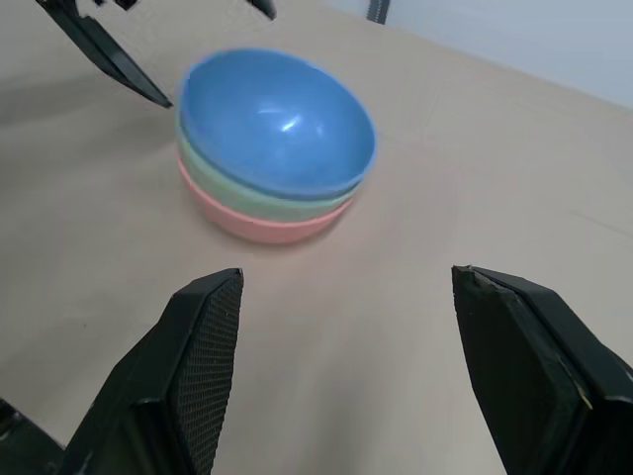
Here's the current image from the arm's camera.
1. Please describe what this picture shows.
The picture shows a stack of blue, green and pink bowls on a beige surface, with the black fingers of an open gripper in the foreground and part of another dark device at the upper left.
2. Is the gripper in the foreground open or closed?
It is open.
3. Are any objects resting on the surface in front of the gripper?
Yes, there are.
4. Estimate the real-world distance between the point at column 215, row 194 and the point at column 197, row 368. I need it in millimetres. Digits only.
203
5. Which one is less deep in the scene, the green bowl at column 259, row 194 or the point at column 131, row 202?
green bowl at column 259, row 194
